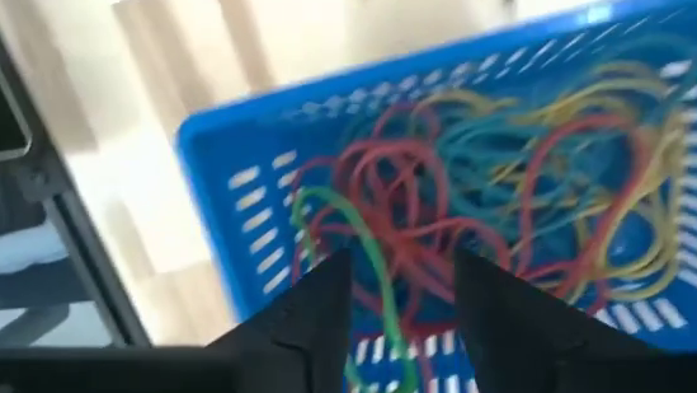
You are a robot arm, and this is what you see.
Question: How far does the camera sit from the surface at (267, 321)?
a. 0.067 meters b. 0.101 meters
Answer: a

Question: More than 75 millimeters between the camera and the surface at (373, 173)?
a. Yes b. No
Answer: a

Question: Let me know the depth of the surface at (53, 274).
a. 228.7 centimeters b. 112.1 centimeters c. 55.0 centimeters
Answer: c

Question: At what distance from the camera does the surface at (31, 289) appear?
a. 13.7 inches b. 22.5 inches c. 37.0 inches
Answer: b

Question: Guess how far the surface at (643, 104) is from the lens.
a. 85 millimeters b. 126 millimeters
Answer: b

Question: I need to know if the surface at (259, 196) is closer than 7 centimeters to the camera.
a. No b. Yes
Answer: a

